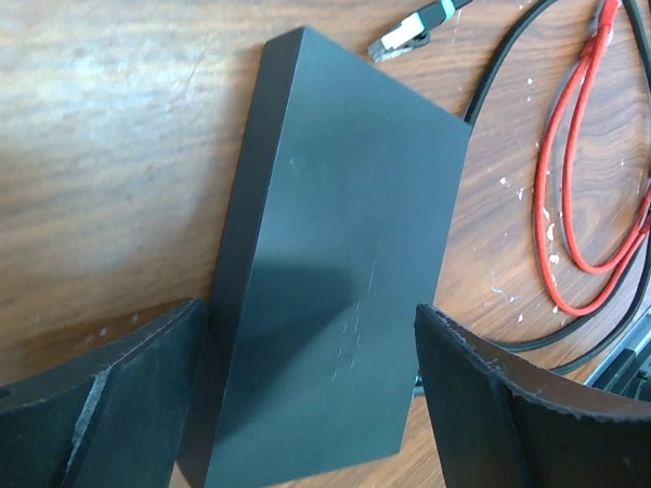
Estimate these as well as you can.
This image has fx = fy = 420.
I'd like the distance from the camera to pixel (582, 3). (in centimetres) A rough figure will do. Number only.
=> 30
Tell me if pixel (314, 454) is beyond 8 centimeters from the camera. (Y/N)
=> Y
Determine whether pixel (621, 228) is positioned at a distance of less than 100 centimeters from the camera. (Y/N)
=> Y
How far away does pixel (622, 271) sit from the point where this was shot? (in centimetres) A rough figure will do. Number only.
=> 41
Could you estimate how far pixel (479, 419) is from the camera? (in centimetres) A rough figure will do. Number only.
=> 9
